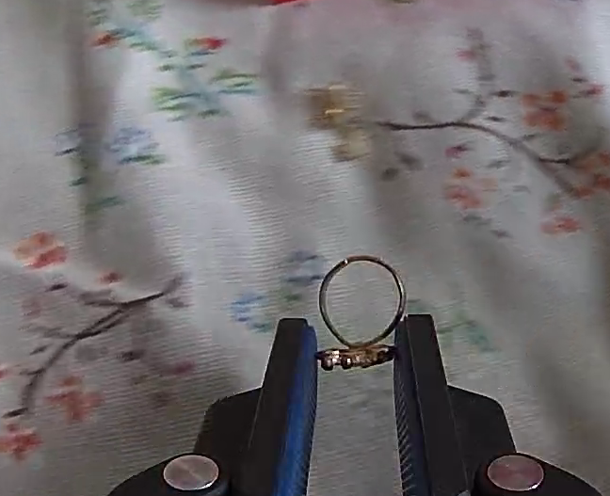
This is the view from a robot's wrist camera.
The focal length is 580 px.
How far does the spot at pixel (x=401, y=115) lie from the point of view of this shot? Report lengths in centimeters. About 16.5 cm from the camera.
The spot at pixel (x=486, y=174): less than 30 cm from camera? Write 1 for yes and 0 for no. 1
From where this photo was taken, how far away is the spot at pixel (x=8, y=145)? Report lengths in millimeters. The depth is 166 mm.
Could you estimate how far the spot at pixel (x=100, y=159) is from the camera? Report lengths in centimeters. Its depth is about 16.2 cm.
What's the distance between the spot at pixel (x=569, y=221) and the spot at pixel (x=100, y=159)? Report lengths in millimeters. It comes to 113 mm.
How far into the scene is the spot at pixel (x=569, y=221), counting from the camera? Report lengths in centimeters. It's roughly 15.4 cm from the lens.
